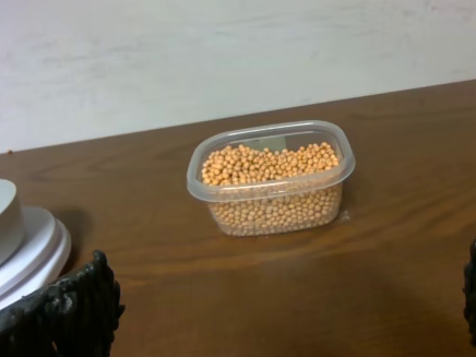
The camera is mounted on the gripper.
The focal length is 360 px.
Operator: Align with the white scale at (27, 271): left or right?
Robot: left
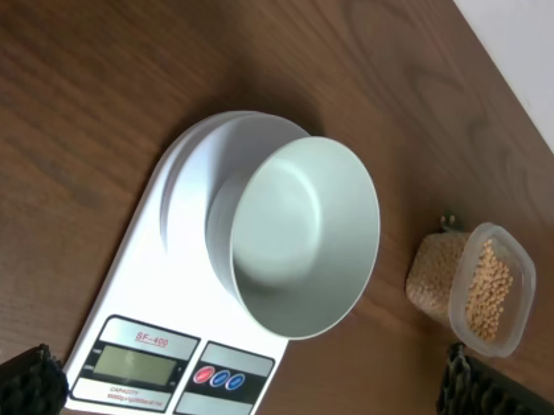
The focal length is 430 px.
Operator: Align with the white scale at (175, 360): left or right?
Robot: left
